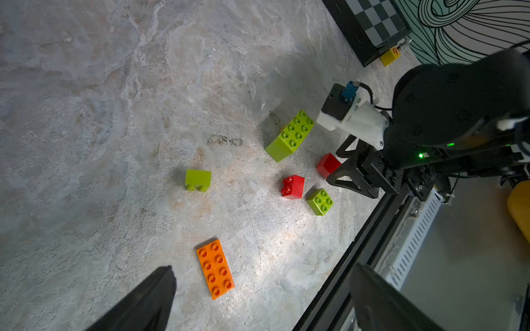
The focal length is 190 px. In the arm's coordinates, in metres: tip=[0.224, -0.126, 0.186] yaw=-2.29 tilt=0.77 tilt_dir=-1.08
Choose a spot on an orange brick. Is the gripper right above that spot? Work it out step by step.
Orange brick: at (218, 275)
Spot straight below the gripper: (219, 236)
Gap right in the picture ≈ 0.000 m
Gap up in the picture ≈ -0.044 m
Picture right, in the arm's axes = (cos(yaw), sin(yaw)) = (cos(-2.29), sin(-2.29)) = (-0.659, -0.752)
Picture up, in the arm's axes = (-sin(yaw), cos(yaw)) = (0.752, -0.659)
Move = gap right × picture right + gap up × picture up = 0.000 × (-0.659, -0.752) + (-0.044) × (0.752, -0.659) = (-0.033, 0.029) m
Goal = tip + move = (0.224, -0.126) + (-0.033, 0.029) = (0.191, -0.097) m
Distance to move = √((-0.033)² + 0.029²) = 0.044 m
Lined up (within 0.02 m)? 0.044 ≥ 0.02, so no
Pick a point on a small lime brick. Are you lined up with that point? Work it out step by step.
Small lime brick: at (319, 201)
Spot straight below the gripper: (219, 236)
Gap right in the picture ≈ 0.161 m
Gap up in the picture ≈ 0.049 m
Picture right, in the arm's axes = (cos(yaw), sin(yaw)) = (cos(-2.29), sin(-2.29)) = (-0.659, -0.752)
Picture up, in the arm's axes = (-sin(yaw), cos(yaw)) = (0.752, -0.659)
Move = gap right × picture right + gap up × picture up = 0.161 × (-0.659, -0.752) + 0.049 × (0.752, -0.659) = (-0.069, -0.153) m
Goal = tip + move = (0.224, -0.126) + (-0.069, -0.153) = (0.155, -0.279) m
Distance to move = √((-0.069)² + (-0.153)²) = 0.168 m
Lined up (within 0.02 m)? 0.168 ≥ 0.02, so no
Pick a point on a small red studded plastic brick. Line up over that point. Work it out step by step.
Small red studded plastic brick: at (293, 183)
Spot straight below the gripper: (219, 236)
Gap right in the picture ≈ 0.107 m
Gap up in the picture ≈ 0.074 m
Picture right, in the arm's axes = (cos(yaw), sin(yaw)) = (cos(-2.29), sin(-2.29)) = (-0.659, -0.752)
Picture up, in the arm's axes = (-sin(yaw), cos(yaw)) = (0.752, -0.659)
Move = gap right × picture right + gap up × picture up = 0.107 × (-0.659, -0.752) + 0.074 × (0.752, -0.659) = (-0.015, -0.129) m
Goal = tip + move = (0.224, -0.126) + (-0.015, -0.129) = (0.209, -0.255) m
Distance to move = √((-0.015)² + (-0.129)²) = 0.130 m
Lined up to begin with (within 0.02 m)? 0.130 ≥ 0.02, so no
